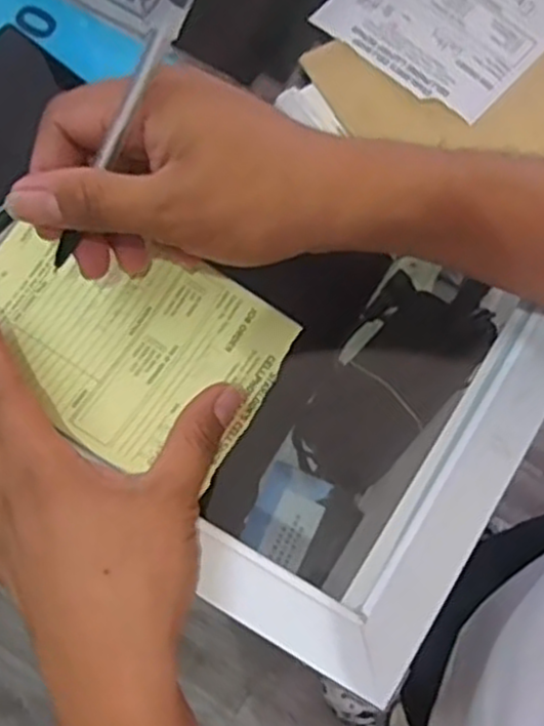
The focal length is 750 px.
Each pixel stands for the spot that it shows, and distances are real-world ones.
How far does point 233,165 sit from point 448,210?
3.40 inches

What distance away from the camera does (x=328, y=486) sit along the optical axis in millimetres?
562

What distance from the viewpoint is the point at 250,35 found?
0.645 m

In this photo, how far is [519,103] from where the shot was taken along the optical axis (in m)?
0.409

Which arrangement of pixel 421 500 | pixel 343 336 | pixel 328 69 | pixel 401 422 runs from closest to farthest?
pixel 421 500 → pixel 328 69 → pixel 401 422 → pixel 343 336

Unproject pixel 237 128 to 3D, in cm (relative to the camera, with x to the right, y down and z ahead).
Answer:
(-1.3, -8.6, 29.8)

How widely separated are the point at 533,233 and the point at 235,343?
14.1cm

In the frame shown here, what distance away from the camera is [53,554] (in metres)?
0.293

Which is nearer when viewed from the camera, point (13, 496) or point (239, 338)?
point (13, 496)

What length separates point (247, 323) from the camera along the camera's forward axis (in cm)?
36.6

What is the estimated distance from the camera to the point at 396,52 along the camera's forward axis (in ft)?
1.369

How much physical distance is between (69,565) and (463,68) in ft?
1.039

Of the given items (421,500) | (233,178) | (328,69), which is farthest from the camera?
(328,69)

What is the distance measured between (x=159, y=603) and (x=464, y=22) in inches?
13.33

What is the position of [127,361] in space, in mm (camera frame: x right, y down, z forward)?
(-68, 1, 362)

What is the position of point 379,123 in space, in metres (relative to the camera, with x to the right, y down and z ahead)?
(0.056, -0.121, 0.407)

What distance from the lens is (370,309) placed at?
617 mm

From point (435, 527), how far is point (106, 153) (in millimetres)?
210

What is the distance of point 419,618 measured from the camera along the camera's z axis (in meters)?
0.318

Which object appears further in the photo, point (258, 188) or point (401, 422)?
point (401, 422)

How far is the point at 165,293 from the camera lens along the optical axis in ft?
1.218

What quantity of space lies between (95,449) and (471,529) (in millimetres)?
175
